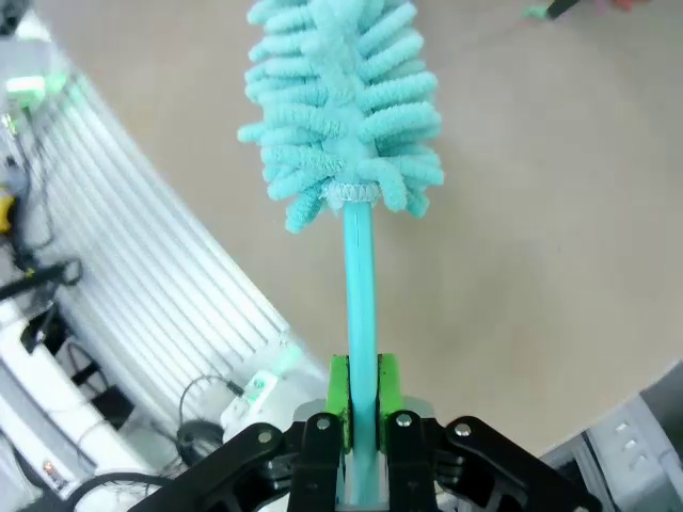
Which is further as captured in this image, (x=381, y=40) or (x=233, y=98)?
(x=233, y=98)

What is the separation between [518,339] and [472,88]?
23.4 cm

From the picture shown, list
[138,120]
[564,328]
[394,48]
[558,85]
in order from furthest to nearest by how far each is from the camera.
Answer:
[138,120]
[564,328]
[558,85]
[394,48]

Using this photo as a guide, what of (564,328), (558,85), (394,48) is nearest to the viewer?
(394,48)

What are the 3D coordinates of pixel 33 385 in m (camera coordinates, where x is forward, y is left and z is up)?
(0.598, 0.607, -0.240)

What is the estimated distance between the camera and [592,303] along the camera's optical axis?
309 mm

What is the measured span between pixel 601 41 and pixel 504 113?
121 mm

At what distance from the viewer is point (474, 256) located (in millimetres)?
331

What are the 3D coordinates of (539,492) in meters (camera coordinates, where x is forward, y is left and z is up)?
(0.071, -0.048, -0.053)

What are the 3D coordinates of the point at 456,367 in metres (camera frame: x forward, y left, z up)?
(0.370, -0.124, -0.100)

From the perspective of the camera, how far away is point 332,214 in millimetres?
357

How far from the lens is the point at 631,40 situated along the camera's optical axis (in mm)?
223

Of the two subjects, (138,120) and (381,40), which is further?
(138,120)

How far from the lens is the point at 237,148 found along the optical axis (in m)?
0.363

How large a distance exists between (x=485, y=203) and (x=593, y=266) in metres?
0.120

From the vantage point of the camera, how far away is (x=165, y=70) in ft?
1.177

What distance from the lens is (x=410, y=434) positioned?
0.314 ft

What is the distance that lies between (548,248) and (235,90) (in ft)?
1.070

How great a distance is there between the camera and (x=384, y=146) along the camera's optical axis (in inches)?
4.59

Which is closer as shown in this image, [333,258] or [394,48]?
[394,48]

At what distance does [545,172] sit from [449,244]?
107 mm

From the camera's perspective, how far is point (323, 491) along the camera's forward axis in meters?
0.078

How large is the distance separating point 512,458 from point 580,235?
28.5 centimetres
